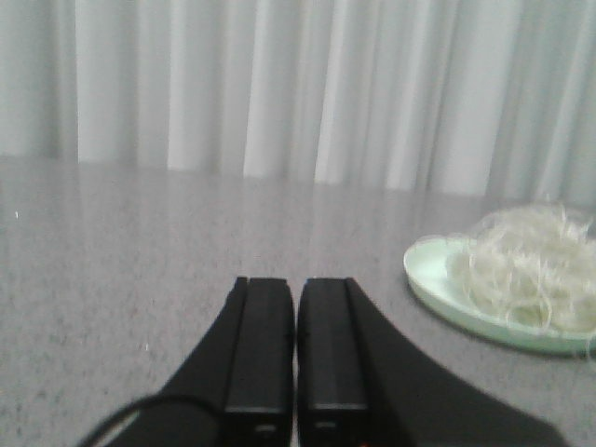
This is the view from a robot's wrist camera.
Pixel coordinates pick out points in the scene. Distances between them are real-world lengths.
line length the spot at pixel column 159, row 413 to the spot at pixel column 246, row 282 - 49 mm.
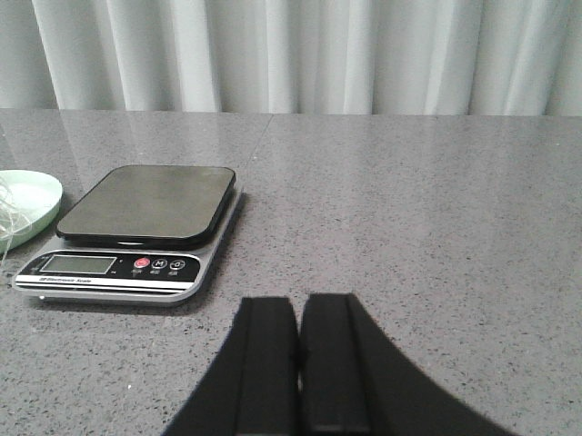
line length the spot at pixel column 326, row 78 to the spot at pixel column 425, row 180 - 309 mm.
